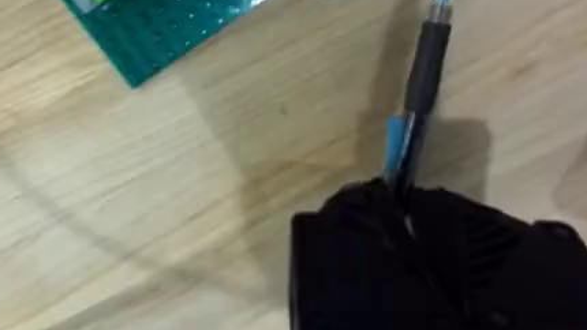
[request] Please give distance of the black pen at (421, 79) from the spot at (552, 123). No need to be exact. Answer in a sentence.
[reply] The distance is about 7 centimeters.
[request] Find the depth of the spot at (180, 277). No need to be exact. Tell me briefly.
[reply] Depth: 24 centimeters.
[request] Depth reading at the black pen at (421, 79)? No need to be exact. Tell me briefly.
[reply] Estimated at 20 centimeters.
[request] Is the spot at (522, 64) out past 10 centimeters from the camera? (Y/N)
[reply] Y
[request] Is the spot at (552, 123) more distant from the camera than 40 centimeters? (Y/N)
[reply] N
[request] For this image, determine the depth of the spot at (199, 102). No need to be exact. Answer in a sentence.
[reply] It's about 21 centimeters away.
[request] I need to know: is the spot at (496, 74) over 30 centimeters from the camera? (Y/N)
[reply] N
[request] Is the spot at (246, 217) less than 12 centimeters out from the lens? (Y/N)
[reply] N
